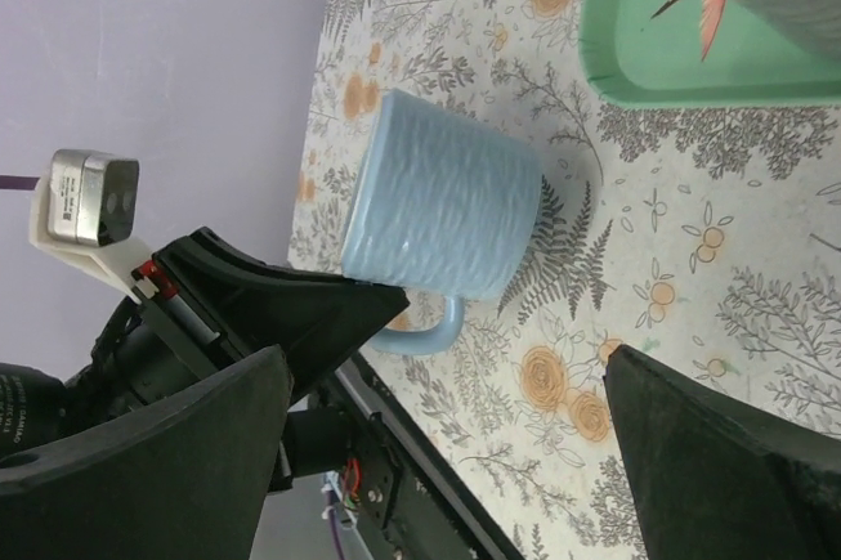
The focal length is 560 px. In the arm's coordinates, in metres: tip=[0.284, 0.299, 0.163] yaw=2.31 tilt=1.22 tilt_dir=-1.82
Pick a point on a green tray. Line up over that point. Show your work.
Green tray: at (647, 71)
Spot straight below the gripper: (752, 334)
Offset right in the picture ~ -0.046 m
Offset up in the picture ~ 0.128 m
Picture right, in the arm's axes = (cos(yaw), sin(yaw)) = (cos(2.31), sin(2.31)) = (-0.674, 0.739)
Picture up, in the arm's axes = (-sin(yaw), cos(yaw)) = (-0.739, -0.674)
Move = offset right * picture right + offset up * picture up = -0.046 * (-0.674, 0.739) + 0.128 * (-0.739, -0.674) = (-0.064, -0.120) m
Goal = tip + move = (0.284, 0.299) + (-0.064, -0.120) = (0.220, 0.179) m
Length of the move = sqrt((-0.064)**2 + (-0.120)**2) = 0.136 m
Lined up before the move (within 0.02 m)? 0.136 >= 0.02, so no
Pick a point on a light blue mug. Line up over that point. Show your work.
Light blue mug: at (446, 191)
Spot straight below the gripper: (752, 334)
Offset right in the picture ~ -0.094 m
Offset up in the picture ~ 0.066 m
Picture right, in the arm's axes = (cos(yaw), sin(yaw)) = (cos(2.31), sin(2.31)) = (-0.674, 0.739)
Picture up, in the arm's axes = (-sin(yaw), cos(yaw)) = (-0.739, -0.674)
Move = offset right * picture right + offset up * picture up = -0.094 * (-0.674, 0.739) + 0.066 * (-0.739, -0.674) = (0.015, -0.114) m
Goal = tip + move = (0.284, 0.299) + (0.015, -0.114) = (0.299, 0.185) m
Length of the move = sqrt(0.015**2 + (-0.114)**2) = 0.115 m
Lined up before the move (within 0.02 m)? 0.115 >= 0.02, so no
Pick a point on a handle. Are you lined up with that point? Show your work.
Handle: at (397, 341)
Spot straight below the gripper: (752, 334)
Offset right in the picture ~ -0.167 m
Offset up in the picture ~ -0.009 m
Picture right, in the arm's axes = (cos(yaw), sin(yaw)) = (cos(2.31), sin(2.31)) = (-0.674, 0.739)
Picture up, in the arm's axes = (-sin(yaw), cos(yaw)) = (-0.739, -0.674)
Move = offset right * picture right + offset up * picture up = -0.167 * (-0.674, 0.739) + (-0.009) * (-0.739, -0.674) = (0.119, -0.117) m
Goal = tip + move = (0.284, 0.299) + (0.119, -0.117) = (0.403, 0.182) m
Length of the move = sqrt(0.119**2 + (-0.117)**2) = 0.167 m
Lined up (within 0.02 m)? 0.167 >= 0.02, so no
